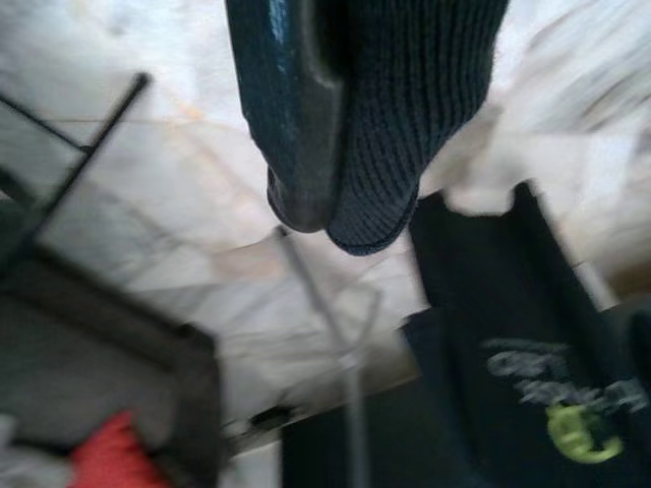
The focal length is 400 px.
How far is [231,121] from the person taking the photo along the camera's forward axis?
2.647ft

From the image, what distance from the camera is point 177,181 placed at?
2.919 feet

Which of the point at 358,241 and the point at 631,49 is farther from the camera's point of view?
the point at 631,49

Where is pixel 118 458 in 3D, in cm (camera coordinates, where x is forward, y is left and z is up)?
(86.3, 44.3, -44.0)

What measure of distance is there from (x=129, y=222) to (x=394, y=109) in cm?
101.2

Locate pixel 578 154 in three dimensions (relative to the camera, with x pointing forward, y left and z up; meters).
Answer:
(0.929, -0.576, 0.223)

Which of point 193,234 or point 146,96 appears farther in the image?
point 193,234

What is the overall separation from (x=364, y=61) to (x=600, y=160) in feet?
3.622

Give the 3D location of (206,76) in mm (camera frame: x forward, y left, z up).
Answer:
(742, 218, 319)

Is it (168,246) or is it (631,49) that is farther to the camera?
(168,246)

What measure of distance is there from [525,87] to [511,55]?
0.081 metres

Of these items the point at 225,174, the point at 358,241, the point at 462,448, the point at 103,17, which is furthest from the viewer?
the point at 225,174

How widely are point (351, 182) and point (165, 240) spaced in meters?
1.022

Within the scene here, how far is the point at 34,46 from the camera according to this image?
2.329 ft

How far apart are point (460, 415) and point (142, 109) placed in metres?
0.751

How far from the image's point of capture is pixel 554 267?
0.709 metres

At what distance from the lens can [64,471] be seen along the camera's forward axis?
821 mm

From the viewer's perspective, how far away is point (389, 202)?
6.9 cm

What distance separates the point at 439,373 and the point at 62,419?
30.23 inches

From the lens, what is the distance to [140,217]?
3.111 ft

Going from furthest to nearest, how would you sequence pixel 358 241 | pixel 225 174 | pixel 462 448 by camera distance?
pixel 225 174 > pixel 462 448 > pixel 358 241

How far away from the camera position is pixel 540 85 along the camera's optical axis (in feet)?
2.650

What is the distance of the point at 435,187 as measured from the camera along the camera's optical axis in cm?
96.0
